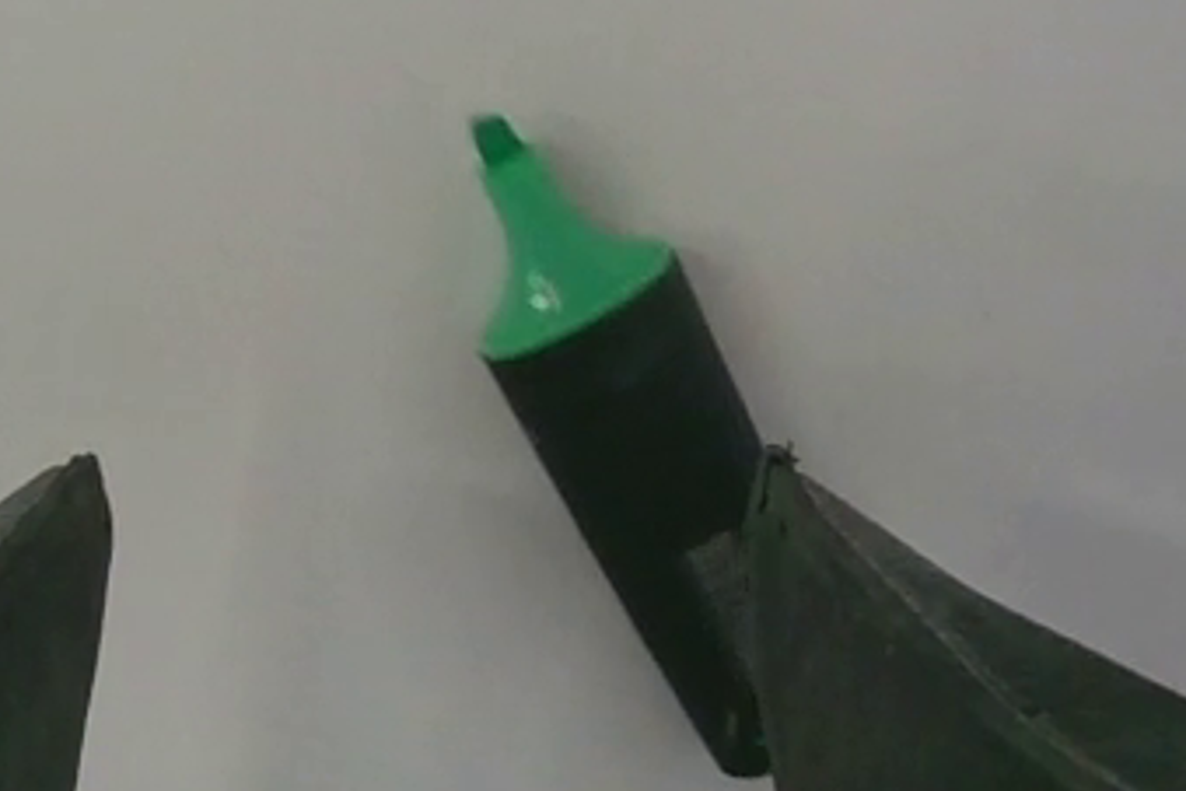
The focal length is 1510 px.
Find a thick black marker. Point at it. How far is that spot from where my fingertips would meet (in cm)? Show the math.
Where the fingertips would meet: pixel (426, 497), depth: about 14.9 cm
Thick black marker: pixel (634, 449), depth: about 19.0 cm
Ahead = object depth - fingertip depth = 19.0 - 14.9 = 4.1 cm
Right of the fingertips: about 2.6 cm
Down from the fingertips: about -0.1 cm
Straight-line distance = sqrt(ahead^2 + right^2 + down^2) = sqrt(4.1^2 + 2.6^2 + (-0.1)^2) = 4.9 cm
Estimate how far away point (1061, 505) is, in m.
0.221
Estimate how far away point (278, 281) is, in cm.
19.3
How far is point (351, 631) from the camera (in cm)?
20.6
